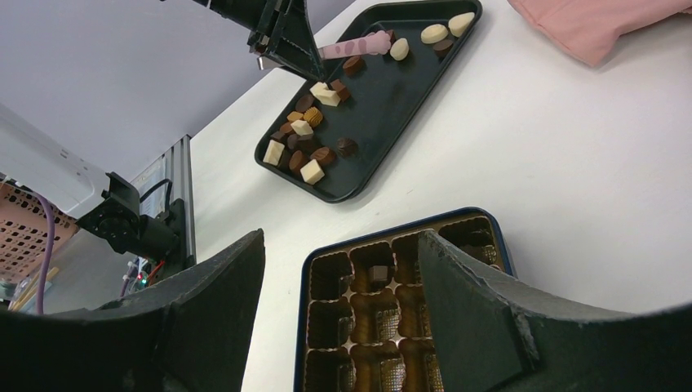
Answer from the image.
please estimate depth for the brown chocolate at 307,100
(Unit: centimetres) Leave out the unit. 57.3
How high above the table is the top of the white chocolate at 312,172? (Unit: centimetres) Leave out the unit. 1.7
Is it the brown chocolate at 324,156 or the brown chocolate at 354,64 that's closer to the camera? brown chocolate at 324,156
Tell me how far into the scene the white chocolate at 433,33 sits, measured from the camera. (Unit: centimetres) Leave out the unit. 49.2
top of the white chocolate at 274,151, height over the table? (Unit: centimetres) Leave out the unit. 3.4
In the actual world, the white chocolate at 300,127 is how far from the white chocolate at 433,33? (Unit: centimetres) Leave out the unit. 23.1
